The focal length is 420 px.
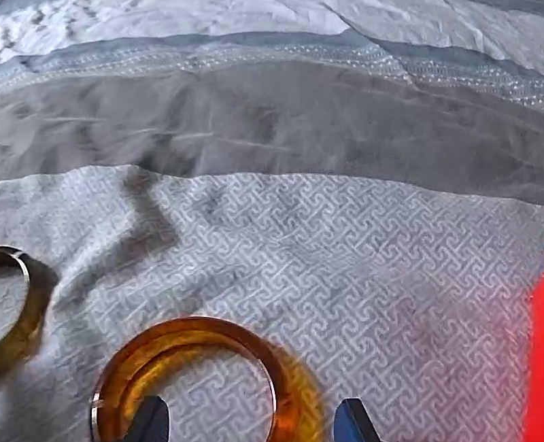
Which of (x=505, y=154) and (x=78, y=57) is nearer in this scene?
(x=505, y=154)

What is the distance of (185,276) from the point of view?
0.583ft

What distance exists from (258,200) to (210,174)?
3.4 cm

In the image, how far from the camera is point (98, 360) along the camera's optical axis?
151 millimetres

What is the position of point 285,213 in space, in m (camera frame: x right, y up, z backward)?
(0.007, 0.004, -0.201)

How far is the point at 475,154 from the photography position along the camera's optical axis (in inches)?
9.26

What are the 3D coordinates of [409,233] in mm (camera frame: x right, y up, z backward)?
(64, -4, -188)

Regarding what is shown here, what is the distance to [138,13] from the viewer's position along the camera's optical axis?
499 mm

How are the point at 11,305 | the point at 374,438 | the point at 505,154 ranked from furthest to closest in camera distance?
the point at 505,154
the point at 11,305
the point at 374,438

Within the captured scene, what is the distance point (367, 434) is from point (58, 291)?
0.15m

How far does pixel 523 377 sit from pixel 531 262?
2.43 inches

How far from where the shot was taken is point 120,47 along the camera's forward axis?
401mm

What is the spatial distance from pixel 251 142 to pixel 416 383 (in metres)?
0.16

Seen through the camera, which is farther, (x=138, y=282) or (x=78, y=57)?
(x=78, y=57)

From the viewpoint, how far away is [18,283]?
0.18 meters

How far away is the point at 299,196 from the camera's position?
0.21 metres

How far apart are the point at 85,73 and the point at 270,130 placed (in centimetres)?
21.6

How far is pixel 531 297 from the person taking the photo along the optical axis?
0.16 metres

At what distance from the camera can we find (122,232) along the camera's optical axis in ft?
0.64

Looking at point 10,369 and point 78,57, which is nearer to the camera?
point 10,369

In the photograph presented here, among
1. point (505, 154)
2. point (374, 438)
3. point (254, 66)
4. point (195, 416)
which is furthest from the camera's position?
point (254, 66)

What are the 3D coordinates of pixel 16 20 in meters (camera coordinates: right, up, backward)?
(-0.444, 0.390, -0.595)

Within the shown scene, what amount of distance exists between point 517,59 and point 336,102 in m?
0.28
